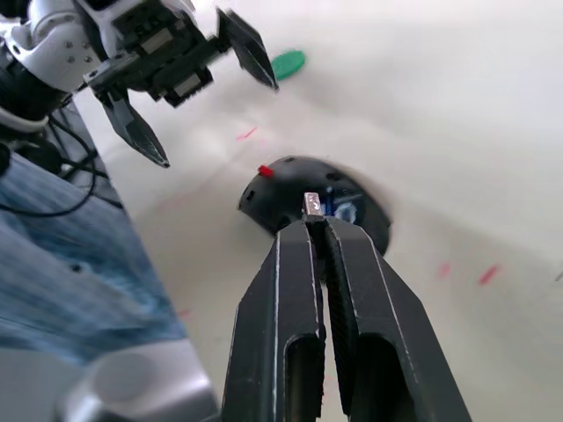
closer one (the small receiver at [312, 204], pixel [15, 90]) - The small receiver at [312, 204]
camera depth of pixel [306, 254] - 75mm
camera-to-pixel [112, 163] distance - 405mm
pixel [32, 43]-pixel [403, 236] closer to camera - Pixel [403, 236]
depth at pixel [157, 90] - 237mm
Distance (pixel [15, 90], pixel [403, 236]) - 307mm
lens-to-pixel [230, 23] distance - 205mm
